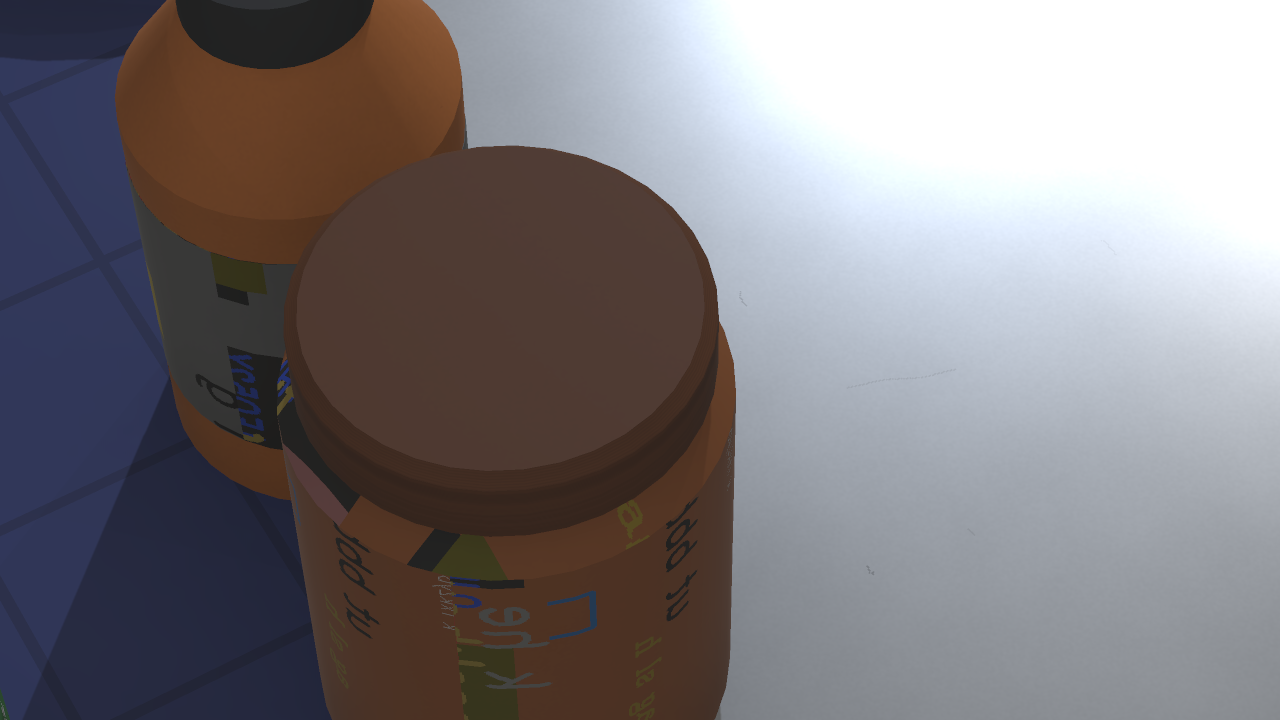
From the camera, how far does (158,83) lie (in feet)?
1.665

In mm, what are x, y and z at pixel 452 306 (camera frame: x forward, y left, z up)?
(467, 26, 7)

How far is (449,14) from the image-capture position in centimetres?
63.3

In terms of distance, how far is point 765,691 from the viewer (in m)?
0.544

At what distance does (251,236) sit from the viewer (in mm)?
509

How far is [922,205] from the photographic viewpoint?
60.4 centimetres

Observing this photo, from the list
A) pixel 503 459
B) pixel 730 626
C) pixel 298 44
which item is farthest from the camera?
pixel 730 626

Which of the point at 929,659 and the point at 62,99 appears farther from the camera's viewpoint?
the point at 62,99

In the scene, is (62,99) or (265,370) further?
(62,99)

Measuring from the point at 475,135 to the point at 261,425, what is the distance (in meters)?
0.090

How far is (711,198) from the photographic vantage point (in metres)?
0.606

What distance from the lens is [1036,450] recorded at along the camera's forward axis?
0.572 m

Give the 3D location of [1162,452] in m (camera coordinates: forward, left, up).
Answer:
(0.571, -0.089, -0.016)

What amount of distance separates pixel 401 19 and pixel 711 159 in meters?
0.113

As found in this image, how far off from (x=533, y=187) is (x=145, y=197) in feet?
0.239

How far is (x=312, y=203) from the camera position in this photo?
504 millimetres

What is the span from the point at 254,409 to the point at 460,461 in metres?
0.104

